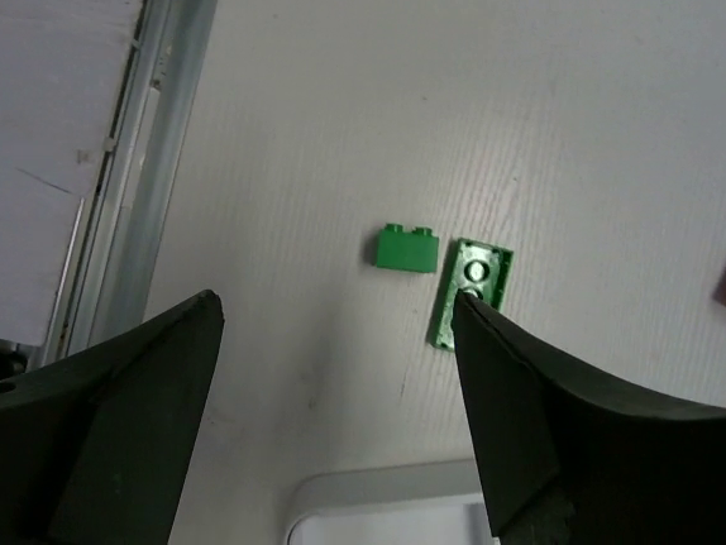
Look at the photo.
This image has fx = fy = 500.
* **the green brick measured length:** 33 millimetres
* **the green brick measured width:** 22 millimetres
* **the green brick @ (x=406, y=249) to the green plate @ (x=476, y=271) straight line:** 53 millimetres
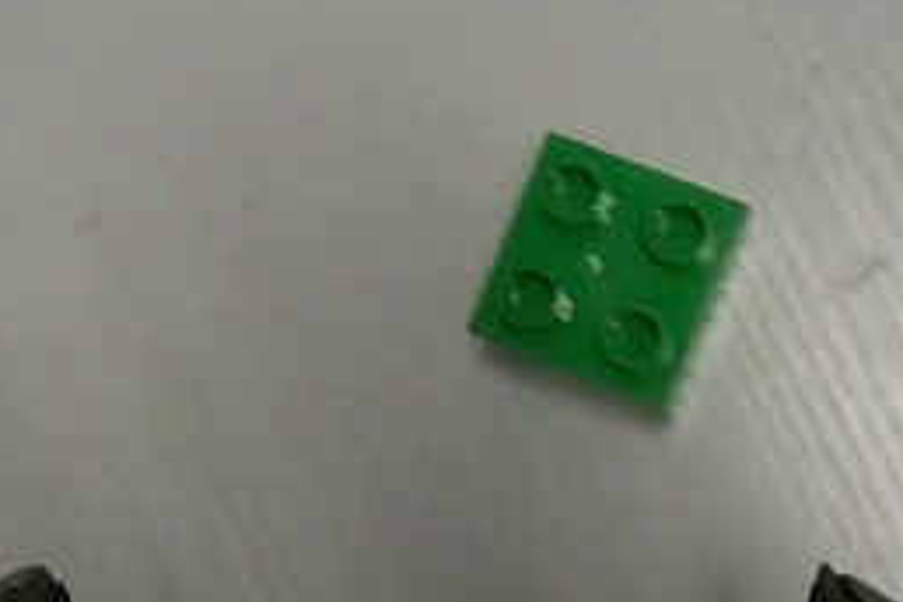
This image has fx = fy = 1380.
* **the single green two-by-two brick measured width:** 33 millimetres
